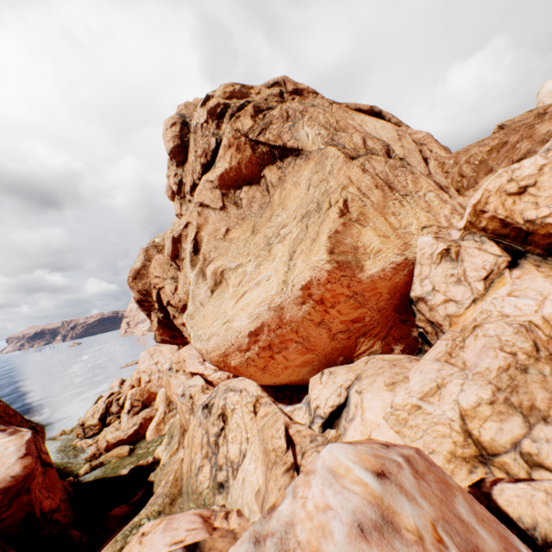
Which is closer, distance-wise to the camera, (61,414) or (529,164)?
(529,164)

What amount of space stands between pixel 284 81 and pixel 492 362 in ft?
97.2

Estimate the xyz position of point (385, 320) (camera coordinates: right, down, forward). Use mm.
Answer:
(5438, 2197, 13648)

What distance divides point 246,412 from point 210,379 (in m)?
11.0

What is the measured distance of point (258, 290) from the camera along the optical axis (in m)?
13.5

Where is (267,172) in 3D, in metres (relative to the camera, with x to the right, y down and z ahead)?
(-0.58, -7.33, 19.47)

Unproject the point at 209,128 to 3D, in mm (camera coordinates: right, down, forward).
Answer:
(-5006, -11079, 20672)

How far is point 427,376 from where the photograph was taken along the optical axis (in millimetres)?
8430

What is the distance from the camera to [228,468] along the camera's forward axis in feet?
43.3

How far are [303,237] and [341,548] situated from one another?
41.2 feet

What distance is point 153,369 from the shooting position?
46.5 m

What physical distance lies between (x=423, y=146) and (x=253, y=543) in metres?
26.6

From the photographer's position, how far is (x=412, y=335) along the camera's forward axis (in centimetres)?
1393

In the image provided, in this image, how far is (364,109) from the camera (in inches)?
1125

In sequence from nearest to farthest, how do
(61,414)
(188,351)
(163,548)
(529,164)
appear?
(163,548)
(529,164)
(188,351)
(61,414)

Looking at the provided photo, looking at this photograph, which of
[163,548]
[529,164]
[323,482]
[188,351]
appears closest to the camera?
[323,482]

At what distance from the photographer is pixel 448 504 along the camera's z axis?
353 centimetres

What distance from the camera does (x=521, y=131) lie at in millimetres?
16109

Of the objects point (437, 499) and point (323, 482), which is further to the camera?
point (437, 499)

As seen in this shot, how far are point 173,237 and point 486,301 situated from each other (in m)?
16.7

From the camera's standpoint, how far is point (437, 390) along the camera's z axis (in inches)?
309

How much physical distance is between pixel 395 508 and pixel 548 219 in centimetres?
1172
